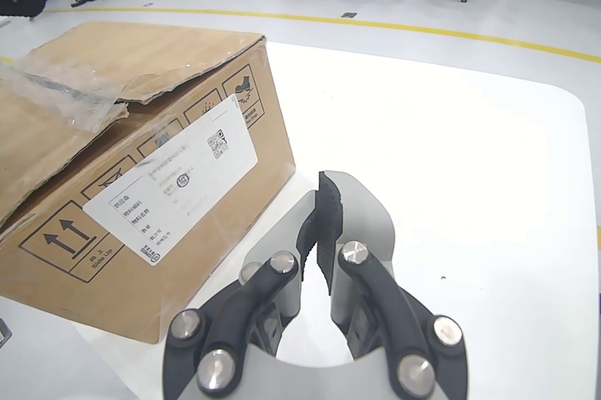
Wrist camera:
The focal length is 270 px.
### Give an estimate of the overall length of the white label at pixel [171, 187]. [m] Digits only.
0.127

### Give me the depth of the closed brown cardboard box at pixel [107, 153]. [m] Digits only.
0.149

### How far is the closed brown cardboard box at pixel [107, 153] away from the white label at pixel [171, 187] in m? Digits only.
0.050

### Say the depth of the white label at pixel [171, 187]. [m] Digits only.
0.193

